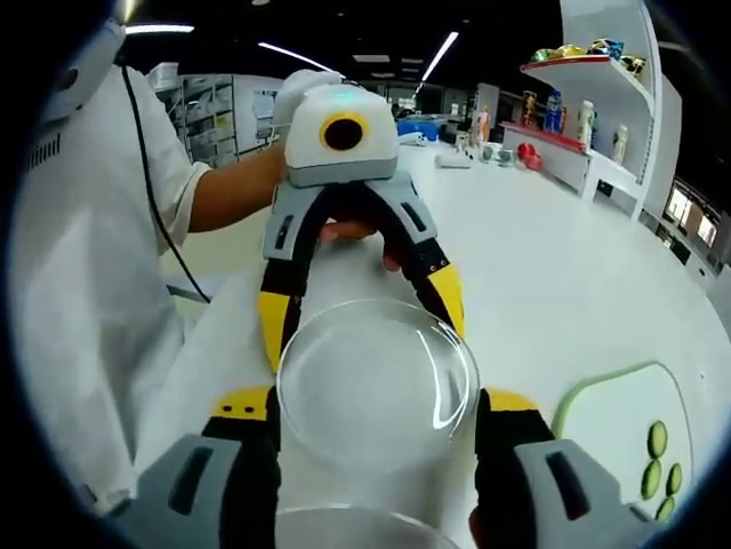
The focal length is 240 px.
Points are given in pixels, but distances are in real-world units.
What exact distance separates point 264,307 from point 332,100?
0.126 m

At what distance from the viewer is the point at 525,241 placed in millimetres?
263

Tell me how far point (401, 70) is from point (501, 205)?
666.2 cm

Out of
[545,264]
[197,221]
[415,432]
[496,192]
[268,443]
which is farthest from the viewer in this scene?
[496,192]

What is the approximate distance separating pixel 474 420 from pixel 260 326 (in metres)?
0.150

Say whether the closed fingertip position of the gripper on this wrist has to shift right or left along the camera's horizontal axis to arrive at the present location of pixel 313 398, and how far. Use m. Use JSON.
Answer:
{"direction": "left", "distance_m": 0.048}

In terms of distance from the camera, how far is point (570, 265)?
0.227 meters

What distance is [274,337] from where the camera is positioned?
0.124 m

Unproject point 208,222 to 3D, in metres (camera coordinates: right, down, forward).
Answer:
(-0.227, -0.070, 0.253)

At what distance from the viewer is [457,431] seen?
0.337 ft

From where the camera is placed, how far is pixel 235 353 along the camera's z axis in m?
0.133

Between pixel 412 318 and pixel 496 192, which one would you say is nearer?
pixel 412 318

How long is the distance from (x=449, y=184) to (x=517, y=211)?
0.140 metres

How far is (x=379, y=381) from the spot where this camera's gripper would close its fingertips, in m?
0.013

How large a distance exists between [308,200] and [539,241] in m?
0.282

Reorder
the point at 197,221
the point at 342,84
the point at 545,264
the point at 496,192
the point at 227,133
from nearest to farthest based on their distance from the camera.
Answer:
the point at 342,84
the point at 545,264
the point at 197,221
the point at 496,192
the point at 227,133

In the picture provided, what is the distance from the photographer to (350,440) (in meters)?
0.099

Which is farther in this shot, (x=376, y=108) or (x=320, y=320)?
(x=320, y=320)

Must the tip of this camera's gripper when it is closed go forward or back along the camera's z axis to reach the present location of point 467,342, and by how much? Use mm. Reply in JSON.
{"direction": "forward", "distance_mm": 22}

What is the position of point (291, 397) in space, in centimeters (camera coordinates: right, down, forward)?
(-5.0, 6.8, 11.6)

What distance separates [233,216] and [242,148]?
20.501ft

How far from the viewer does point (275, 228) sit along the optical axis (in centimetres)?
14.6

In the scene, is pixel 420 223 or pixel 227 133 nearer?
pixel 420 223

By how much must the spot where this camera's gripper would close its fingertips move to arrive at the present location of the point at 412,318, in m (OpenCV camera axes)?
(0.010, -0.027, 0.027)

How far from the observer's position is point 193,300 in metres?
0.332

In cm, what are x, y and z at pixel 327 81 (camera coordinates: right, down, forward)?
(-3.7, -13.3, 12.3)

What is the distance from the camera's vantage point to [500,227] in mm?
290
